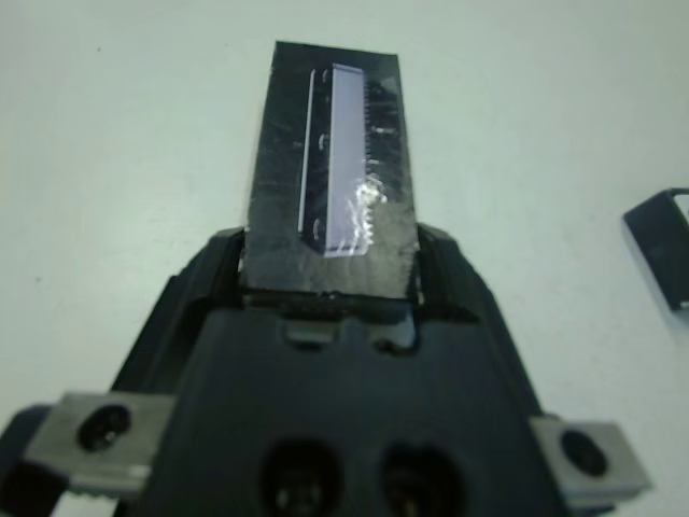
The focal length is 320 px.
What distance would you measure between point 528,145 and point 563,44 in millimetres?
122

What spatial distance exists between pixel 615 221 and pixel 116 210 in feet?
0.76

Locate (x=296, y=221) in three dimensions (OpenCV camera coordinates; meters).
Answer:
(-0.010, -0.013, 0.101)

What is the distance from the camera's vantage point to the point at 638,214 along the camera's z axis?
5.72 inches

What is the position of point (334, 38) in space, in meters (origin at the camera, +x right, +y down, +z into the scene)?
(0.003, -0.133, 0.190)

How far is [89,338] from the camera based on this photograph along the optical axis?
0.11 meters

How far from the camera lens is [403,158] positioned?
115 millimetres

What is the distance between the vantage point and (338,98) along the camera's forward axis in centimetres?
12.5

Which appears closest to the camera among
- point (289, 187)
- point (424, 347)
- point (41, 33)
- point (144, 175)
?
point (424, 347)

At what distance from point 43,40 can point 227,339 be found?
0.753 ft

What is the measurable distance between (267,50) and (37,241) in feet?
0.49

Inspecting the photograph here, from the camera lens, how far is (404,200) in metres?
0.11

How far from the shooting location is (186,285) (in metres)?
0.08

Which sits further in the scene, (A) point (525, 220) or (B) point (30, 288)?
(A) point (525, 220)

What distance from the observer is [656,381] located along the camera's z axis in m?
0.12

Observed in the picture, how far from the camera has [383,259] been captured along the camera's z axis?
9.8cm

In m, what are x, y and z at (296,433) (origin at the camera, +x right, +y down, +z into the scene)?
(-0.004, 0.023, 0.042)

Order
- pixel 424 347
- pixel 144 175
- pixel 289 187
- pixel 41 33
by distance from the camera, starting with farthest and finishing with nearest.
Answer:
pixel 41 33 → pixel 144 175 → pixel 289 187 → pixel 424 347

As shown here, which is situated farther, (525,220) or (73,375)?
(525,220)

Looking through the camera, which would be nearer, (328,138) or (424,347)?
(424,347)

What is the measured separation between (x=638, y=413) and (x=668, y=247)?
0.07 metres

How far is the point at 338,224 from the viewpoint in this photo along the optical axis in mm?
102
